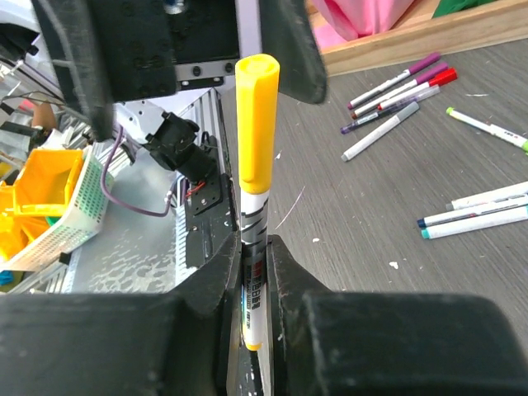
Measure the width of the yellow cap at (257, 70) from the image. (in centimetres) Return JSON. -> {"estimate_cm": 1.1}
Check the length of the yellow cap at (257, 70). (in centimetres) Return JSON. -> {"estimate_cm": 4.4}
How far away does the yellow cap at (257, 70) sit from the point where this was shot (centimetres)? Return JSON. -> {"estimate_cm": 8.6}
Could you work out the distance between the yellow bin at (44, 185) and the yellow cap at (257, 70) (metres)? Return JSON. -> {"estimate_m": 0.914}
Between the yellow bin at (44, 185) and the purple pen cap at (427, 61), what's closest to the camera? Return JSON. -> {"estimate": "purple pen cap"}
